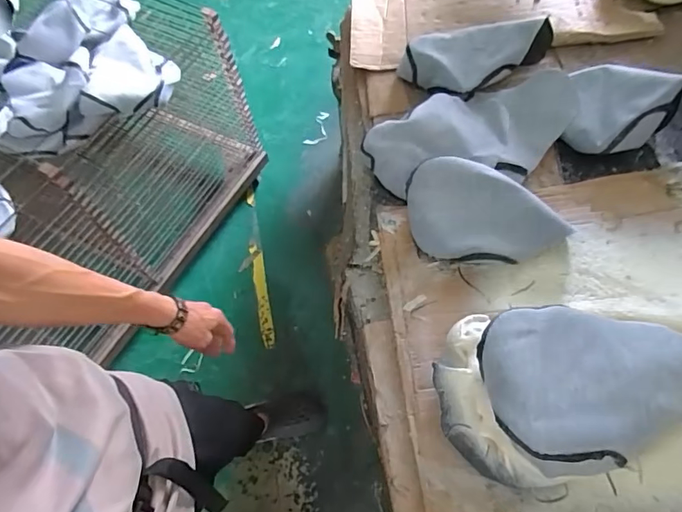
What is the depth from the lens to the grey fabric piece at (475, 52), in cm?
90.6
